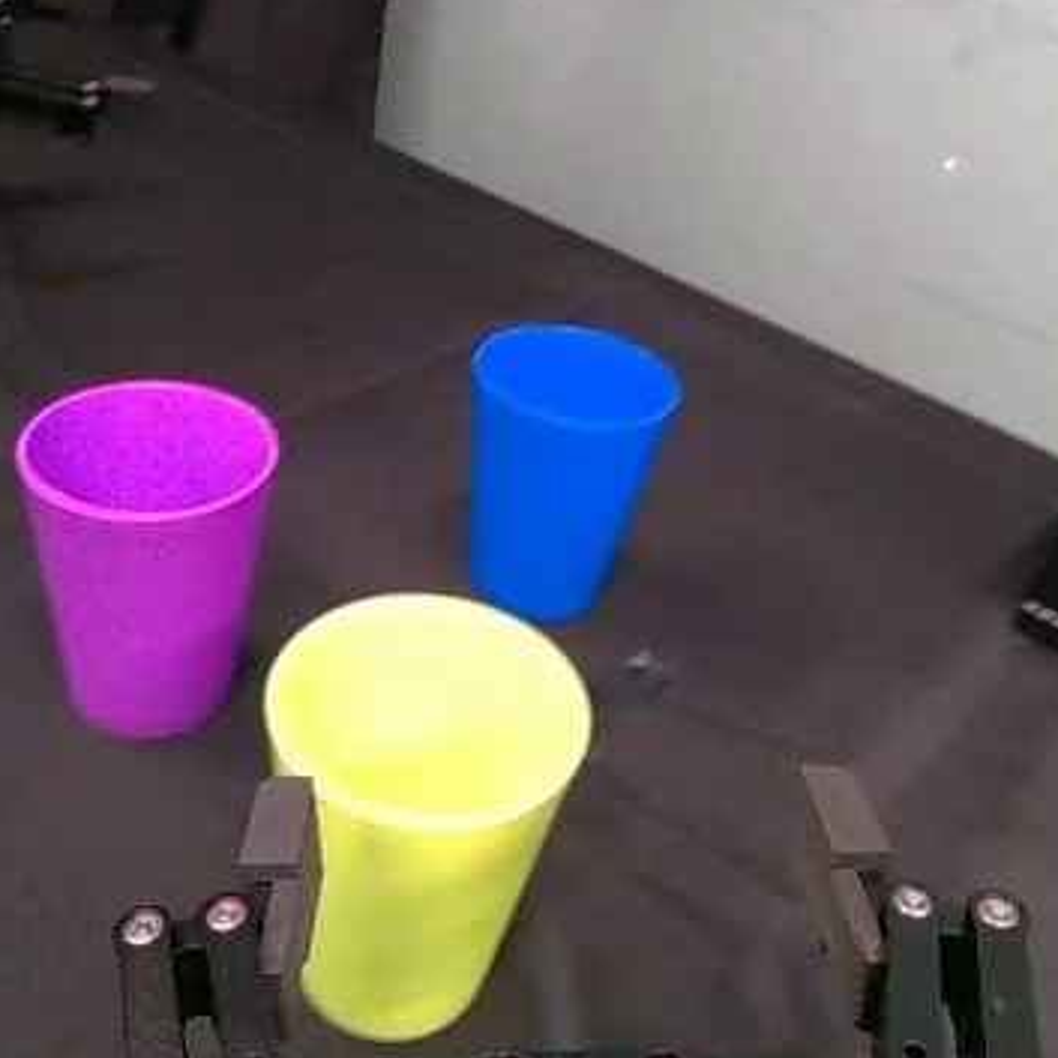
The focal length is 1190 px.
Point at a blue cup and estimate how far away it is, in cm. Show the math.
Pixel: (546, 508)
Edge pixels: (474, 436), (634, 503)
Size in the image = sqrt((634 - 474)**2 + (503 - 436)**2) = 173 px
True size ~ 5.3 cm
Distance = focal length * true size / size in the image = 1190 * 5.3 / 173 = 36.5 cm
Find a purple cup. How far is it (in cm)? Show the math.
Pixel: (148, 475)
Edge pixels: (132, 382), (207, 715)
Size in the image = sqrt((207 - 132)**2 + (715 - 382)**2) = 341 px
True size ~ 9.3 cm
Distance = focal length * true size / size in the image = 1190 * 9.3 / 341 = 32.5 cm
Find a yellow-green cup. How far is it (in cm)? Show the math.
Pixel: (433, 717)
Edge pixels: (411, 595), (467, 1005)
Size in the image = sqrt((467 - 411)**2 + (1005 - 595)**2) = 414 px
True size ~ 9.1 cm
Distance = focal length * true size / size in the image = 1190 * 9.1 / 414 = 26.2 cm
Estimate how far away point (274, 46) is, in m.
1.011
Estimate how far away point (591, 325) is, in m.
0.591
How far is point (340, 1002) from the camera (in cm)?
25.2
